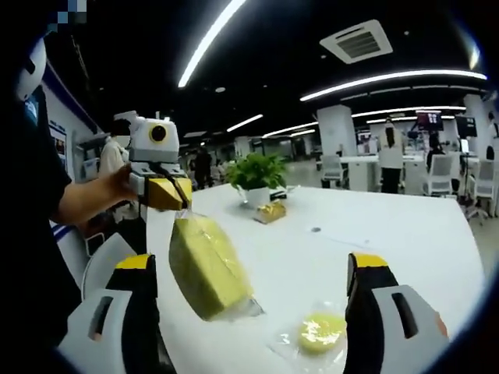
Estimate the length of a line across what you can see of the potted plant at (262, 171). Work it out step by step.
True size ≈ 28.4 cm
Endpoints: (243, 189), (279, 157)
Apparent size = √((279 - 243)² + (189 - 157)²) = 48 px
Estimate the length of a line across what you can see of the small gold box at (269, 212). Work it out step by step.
True size ≈ 16.1 cm
Endpoints: (255, 219), (284, 206)
Apparent size = √((284 - 255)² + (219 - 206)²) = 32 px
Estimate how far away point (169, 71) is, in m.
2.26
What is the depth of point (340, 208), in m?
0.76
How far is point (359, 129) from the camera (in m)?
4.95
